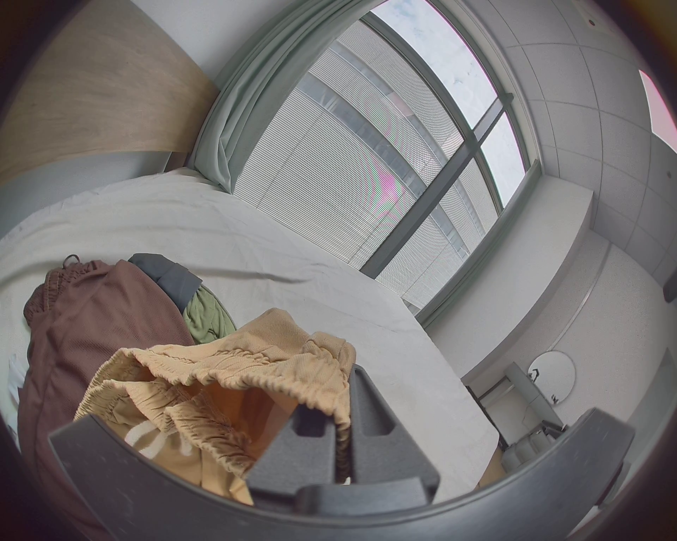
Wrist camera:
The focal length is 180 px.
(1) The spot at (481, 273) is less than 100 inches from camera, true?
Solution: Yep.
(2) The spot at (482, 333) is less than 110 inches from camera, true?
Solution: Yep.
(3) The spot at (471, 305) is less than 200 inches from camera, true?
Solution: Yep.
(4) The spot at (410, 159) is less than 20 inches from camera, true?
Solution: Nope.
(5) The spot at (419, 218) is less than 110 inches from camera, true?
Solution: Yep.
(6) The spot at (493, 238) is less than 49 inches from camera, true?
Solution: Nope.
